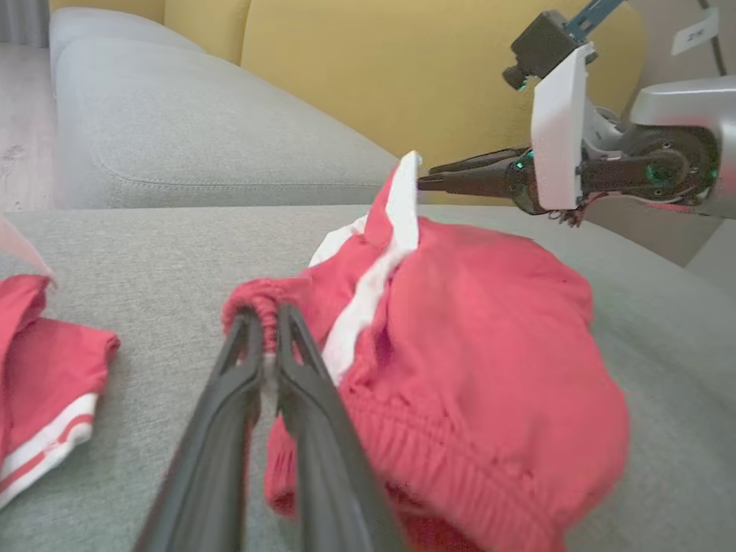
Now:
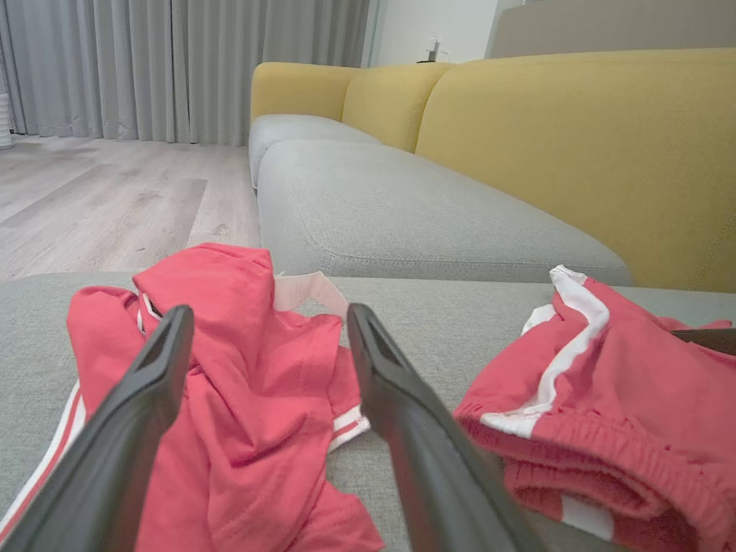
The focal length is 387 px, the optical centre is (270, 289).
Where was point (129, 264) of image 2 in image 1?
out of view
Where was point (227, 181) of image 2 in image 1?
[24, 90]
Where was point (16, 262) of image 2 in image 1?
out of view
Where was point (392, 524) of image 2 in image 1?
out of view
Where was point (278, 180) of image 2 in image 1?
[70, 86]
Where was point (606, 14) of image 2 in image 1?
out of view
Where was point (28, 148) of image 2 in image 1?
out of view
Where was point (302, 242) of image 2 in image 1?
[87, 165]
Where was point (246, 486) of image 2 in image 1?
out of view
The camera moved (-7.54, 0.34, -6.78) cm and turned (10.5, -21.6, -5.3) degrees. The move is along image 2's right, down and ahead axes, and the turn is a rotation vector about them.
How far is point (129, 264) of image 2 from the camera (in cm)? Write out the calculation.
Same point in image 1: out of view, so can't triangulate
Estimated depth ≈ 121.5 cm
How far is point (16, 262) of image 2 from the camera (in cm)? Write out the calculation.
Same point in image 1: out of view, so can't triangulate
Estimated depth ≈ 119.0 cm
